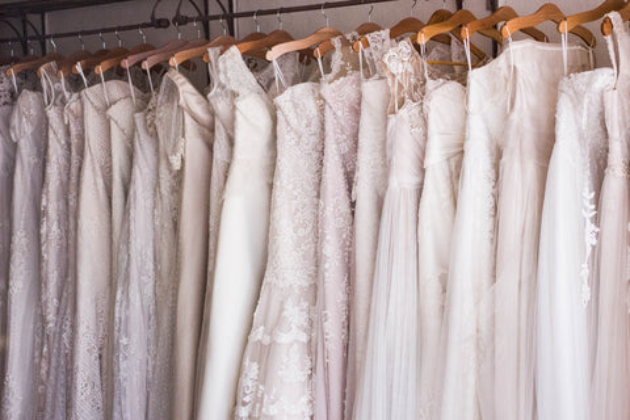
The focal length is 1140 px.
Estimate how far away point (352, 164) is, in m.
3.65
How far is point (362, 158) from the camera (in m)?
3.55
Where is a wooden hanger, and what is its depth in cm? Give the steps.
Location: (498, 19)
Edges: (463, 25), (546, 36)
Apparent size = √((546 − 463)² + (36 − 25)²) = 84 px
True size ≈ 26.0 cm
Distance = focal length × true size ÷ apparent size = 1140 × 26.0 ÷ 84 = 352.9 cm
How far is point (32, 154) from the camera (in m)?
4.26
